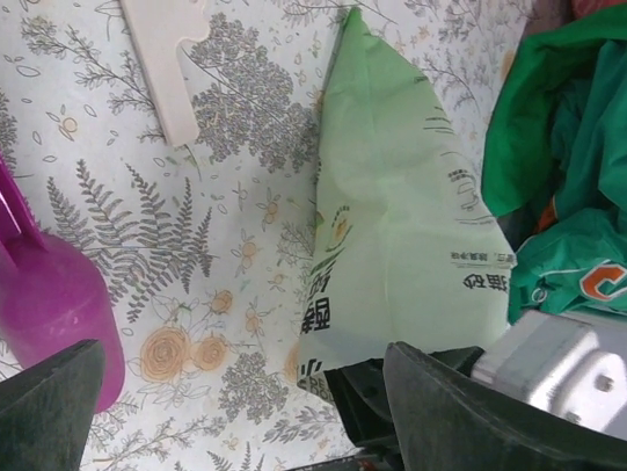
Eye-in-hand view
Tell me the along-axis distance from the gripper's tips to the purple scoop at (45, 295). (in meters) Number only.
0.068
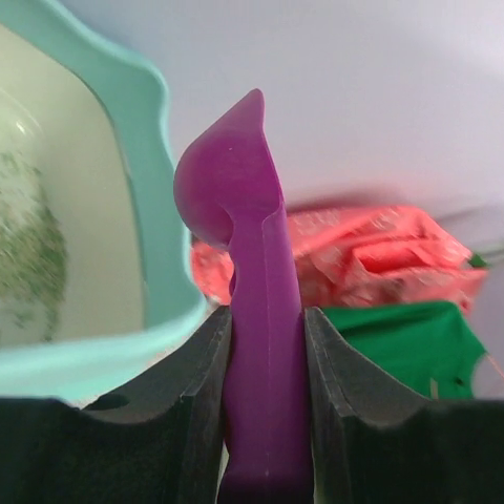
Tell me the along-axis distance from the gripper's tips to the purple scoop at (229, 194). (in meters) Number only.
0.051
